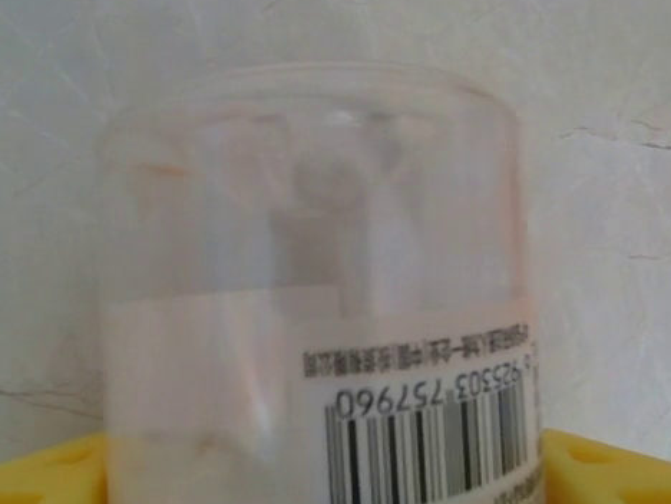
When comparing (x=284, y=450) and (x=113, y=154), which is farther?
(x=113, y=154)

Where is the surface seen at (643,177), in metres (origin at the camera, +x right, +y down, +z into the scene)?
(0.073, -0.018, 0.134)

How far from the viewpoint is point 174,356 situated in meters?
0.065

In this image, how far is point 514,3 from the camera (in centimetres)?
12.6

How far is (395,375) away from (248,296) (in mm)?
18

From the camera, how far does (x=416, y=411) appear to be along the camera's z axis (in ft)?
0.202

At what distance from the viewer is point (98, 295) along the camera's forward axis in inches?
3.89

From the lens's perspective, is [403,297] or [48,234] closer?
[403,297]

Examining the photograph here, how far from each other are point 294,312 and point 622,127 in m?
0.107

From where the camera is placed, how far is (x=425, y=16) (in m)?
0.119

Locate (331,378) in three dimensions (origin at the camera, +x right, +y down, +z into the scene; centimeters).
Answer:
(0.0, 1.4, 6.1)

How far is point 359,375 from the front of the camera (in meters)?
0.061

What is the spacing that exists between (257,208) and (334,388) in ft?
0.073

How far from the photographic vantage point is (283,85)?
0.358ft

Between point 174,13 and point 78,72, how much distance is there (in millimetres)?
21

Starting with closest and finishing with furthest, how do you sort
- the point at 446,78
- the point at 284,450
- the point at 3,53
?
the point at 284,450 → the point at 3,53 → the point at 446,78

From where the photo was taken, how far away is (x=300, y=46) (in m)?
0.111
